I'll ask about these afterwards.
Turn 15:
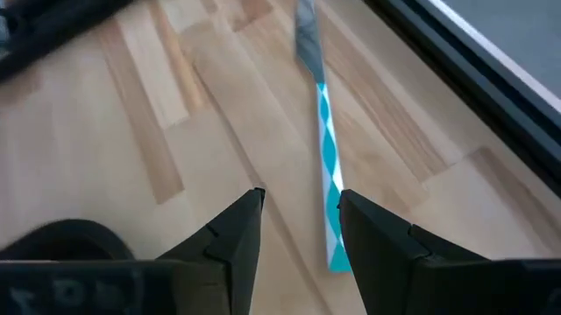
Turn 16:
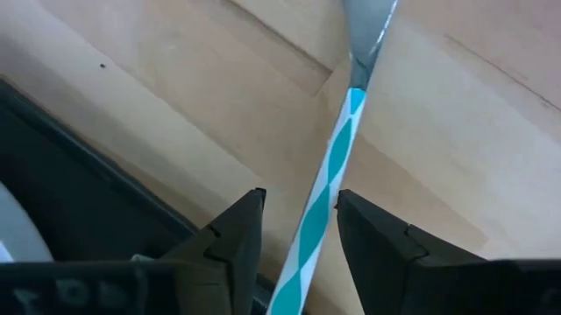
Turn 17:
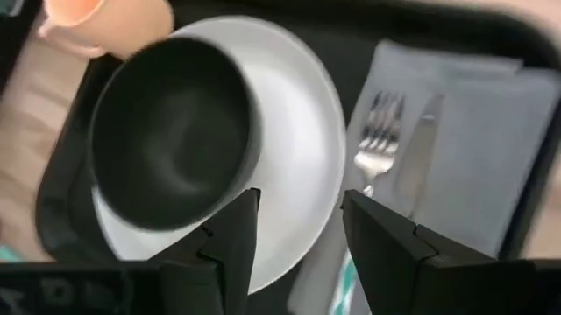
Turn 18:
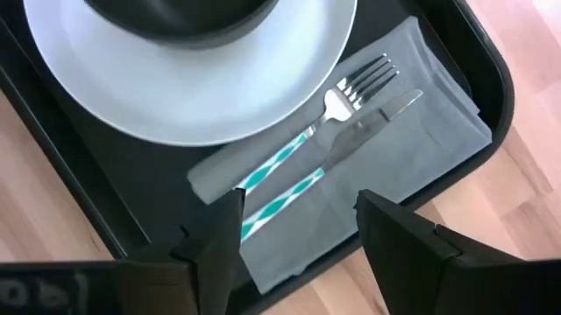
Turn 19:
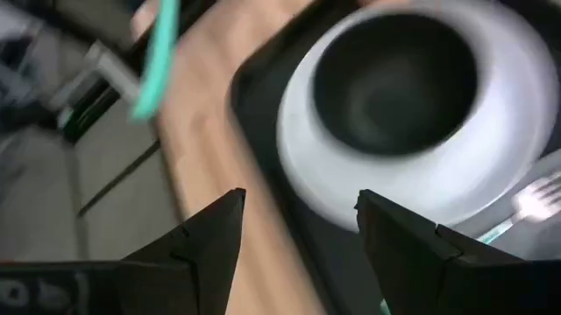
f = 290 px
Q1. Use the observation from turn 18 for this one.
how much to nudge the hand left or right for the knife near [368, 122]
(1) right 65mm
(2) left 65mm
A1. 1

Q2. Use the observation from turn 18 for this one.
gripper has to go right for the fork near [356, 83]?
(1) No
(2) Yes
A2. 2

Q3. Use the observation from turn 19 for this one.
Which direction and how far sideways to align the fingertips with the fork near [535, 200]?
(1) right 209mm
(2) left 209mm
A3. 1

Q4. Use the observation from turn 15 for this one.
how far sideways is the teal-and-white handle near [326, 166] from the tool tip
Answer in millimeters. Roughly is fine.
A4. right 18mm

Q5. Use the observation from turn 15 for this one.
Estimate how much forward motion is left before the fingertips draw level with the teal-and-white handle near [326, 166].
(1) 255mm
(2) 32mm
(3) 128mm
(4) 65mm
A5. 4

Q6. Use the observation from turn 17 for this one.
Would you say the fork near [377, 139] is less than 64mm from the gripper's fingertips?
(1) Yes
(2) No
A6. 2

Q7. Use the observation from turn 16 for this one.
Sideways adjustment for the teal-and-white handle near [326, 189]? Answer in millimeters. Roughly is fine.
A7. right 6mm

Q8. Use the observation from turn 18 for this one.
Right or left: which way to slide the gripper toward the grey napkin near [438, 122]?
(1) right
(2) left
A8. 1

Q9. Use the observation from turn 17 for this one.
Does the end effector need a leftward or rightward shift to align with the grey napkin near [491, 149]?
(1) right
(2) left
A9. 1

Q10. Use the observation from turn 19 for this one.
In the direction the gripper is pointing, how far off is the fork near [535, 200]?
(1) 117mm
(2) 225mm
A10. 1

